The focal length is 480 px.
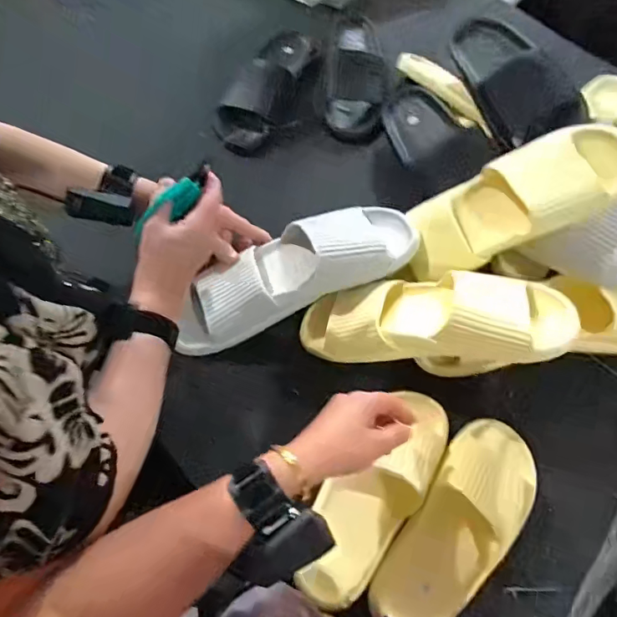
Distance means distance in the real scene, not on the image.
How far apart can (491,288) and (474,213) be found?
119 mm

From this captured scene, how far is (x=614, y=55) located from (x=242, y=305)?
1.024 meters

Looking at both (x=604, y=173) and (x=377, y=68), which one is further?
(x=377, y=68)

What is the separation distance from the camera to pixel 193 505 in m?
0.374

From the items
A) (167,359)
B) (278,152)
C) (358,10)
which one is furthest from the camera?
(358,10)

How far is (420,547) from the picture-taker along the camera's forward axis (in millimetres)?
514

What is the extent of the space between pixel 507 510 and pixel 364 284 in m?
0.296

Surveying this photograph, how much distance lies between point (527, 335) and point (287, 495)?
281 mm

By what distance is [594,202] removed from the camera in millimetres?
535

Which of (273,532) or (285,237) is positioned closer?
(273,532)

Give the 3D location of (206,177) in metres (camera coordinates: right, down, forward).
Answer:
(-0.106, -0.136, 0.499)

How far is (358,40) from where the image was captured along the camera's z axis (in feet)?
2.782

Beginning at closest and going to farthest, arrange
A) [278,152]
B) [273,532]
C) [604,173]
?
[273,532]
[604,173]
[278,152]

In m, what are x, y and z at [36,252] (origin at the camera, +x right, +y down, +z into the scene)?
(-0.259, -0.054, 0.458)

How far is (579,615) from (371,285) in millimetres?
389

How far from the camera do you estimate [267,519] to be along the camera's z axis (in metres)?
0.380

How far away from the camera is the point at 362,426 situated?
0.446m

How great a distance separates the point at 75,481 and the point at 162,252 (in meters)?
0.222

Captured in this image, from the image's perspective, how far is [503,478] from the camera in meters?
0.530

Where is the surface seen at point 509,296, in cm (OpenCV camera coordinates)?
(21.3, -1.3, 50.9)

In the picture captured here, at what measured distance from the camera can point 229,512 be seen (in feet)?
1.260

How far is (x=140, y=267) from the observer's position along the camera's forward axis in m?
0.468
